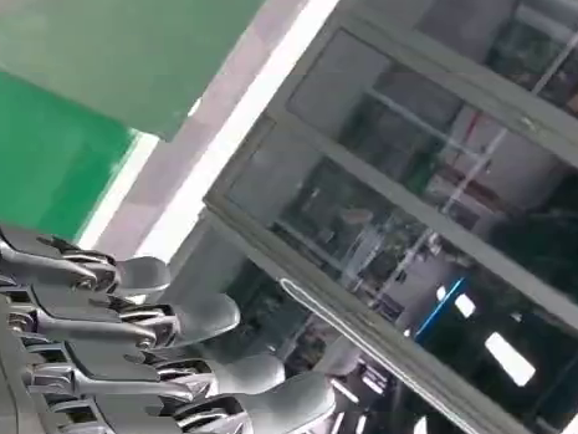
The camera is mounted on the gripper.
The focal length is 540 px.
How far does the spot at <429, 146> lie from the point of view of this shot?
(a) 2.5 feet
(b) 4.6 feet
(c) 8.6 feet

(c)

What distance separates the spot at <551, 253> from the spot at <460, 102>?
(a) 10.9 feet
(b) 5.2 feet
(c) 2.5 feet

(c)

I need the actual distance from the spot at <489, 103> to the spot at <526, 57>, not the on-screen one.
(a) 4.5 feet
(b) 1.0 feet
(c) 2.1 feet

(b)

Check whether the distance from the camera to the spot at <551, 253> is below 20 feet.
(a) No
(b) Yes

(b)

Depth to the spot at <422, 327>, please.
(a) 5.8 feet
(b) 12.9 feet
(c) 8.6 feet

(c)

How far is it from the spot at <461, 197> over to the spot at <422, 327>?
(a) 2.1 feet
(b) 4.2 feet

(a)

